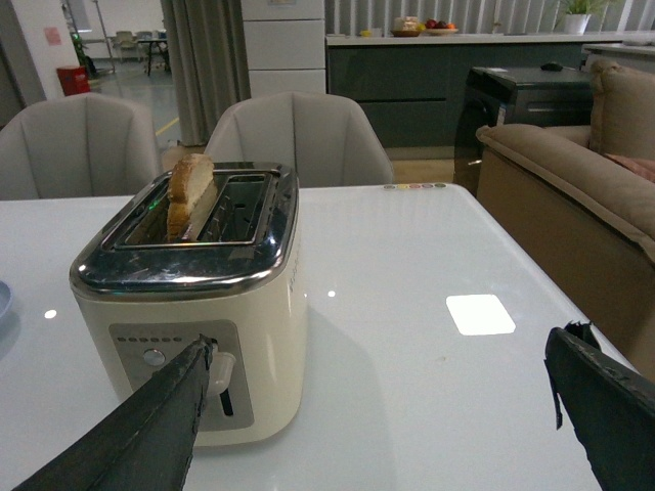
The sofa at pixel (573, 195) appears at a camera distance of 1163 mm.
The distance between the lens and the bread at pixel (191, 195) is 341 mm.
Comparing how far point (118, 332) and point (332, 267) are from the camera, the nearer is point (118, 332).
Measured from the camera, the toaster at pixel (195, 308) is 250 mm away.
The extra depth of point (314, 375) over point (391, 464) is 87 mm.
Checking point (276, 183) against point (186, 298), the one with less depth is point (186, 298).
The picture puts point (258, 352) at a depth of 279 mm.
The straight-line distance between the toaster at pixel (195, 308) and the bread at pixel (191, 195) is 127 mm.
